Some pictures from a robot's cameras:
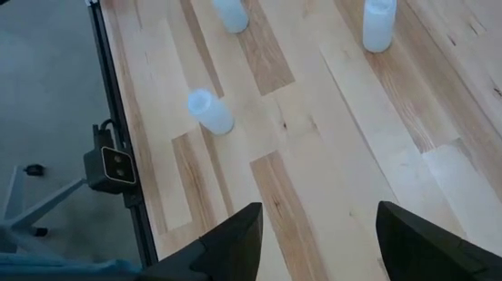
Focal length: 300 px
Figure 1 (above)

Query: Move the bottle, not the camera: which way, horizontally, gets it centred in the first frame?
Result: Left
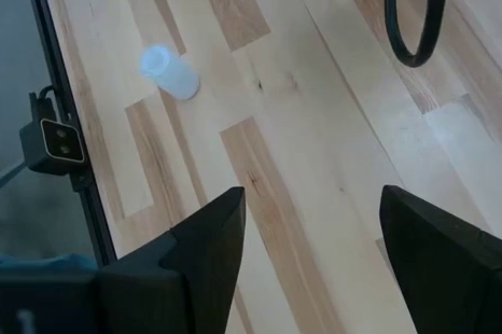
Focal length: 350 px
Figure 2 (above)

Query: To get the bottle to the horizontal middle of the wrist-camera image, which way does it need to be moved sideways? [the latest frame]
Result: Right
